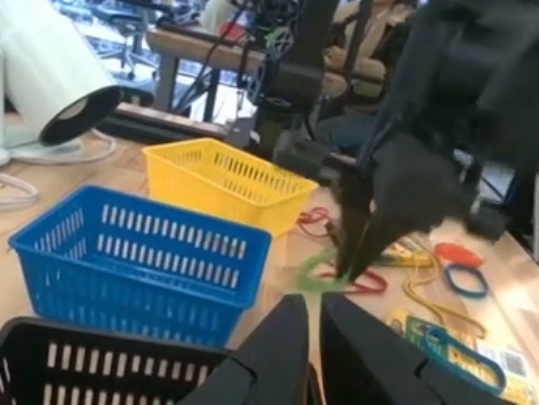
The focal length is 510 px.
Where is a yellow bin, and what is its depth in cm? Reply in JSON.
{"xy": [207, 190], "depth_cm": 46.8}
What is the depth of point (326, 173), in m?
0.37
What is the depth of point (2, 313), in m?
0.33
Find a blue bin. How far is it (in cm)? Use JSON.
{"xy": [169, 292], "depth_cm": 29.8}
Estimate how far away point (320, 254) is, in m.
0.51
